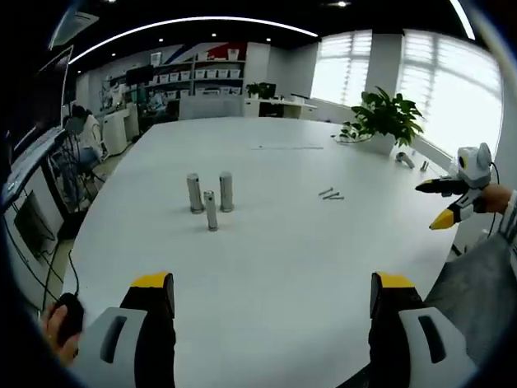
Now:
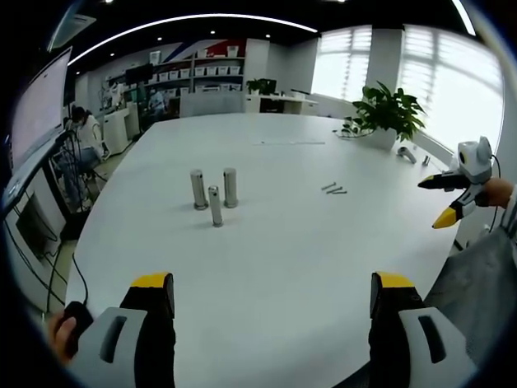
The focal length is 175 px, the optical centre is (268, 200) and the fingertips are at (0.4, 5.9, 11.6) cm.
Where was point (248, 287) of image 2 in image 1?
[243, 289]
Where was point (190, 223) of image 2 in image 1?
[187, 226]
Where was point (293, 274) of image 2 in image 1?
[288, 277]
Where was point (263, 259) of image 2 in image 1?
[259, 262]
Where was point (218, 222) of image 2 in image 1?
[214, 226]
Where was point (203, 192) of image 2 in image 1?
[200, 196]
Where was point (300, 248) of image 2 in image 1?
[295, 252]
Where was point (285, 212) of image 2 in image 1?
[281, 216]
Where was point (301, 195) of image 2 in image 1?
[298, 200]
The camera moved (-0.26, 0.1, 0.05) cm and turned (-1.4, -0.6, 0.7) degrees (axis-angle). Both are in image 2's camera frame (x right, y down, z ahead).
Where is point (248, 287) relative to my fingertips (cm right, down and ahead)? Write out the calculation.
Match in image 1: (243, 289)
Lens distortion: small
Corrected for the turn = (243, 289) rotated by (1.4, 0.6, -0.7) degrees = (246, 284)
Disparity in y = 284 − 287 = -3 px, too small to triangulate
Depth ≈ 18.0 cm
Right of the camera ≈ -2.3 cm
Down from the camera ≈ 10.0 cm
From the fingertips = (right, down, depth) − fingertips = (-2.3, 10.0, 18.0) − (0.4, 5.9, 11.6) = (-2.7, 4.1, 6.4) cm
Would the fingertips close on that exact spot? no
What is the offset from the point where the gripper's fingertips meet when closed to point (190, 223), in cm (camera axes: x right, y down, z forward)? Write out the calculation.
Match in image 1: (187, 226)
Lens distortion: small
Corrected for the turn = (187, 226) rotated by (1.4, 0.6, -0.7) degrees = (190, 222)
Disparity in y = 222 − 223 = -1 px, too small to triangulate
Depth ≈ 24.8 cm
Right of the camera ≈ -12.0 cm
Down from the camera ≈ 3.6 cm
From the fingertips = (right, down, depth) − fingertips = (-12.0, 3.6, 24.8) − (0.4, 5.9, 11.6) = (-12.4, -2.3, 13.2) cm
Would the fingertips close on that exact spot? no
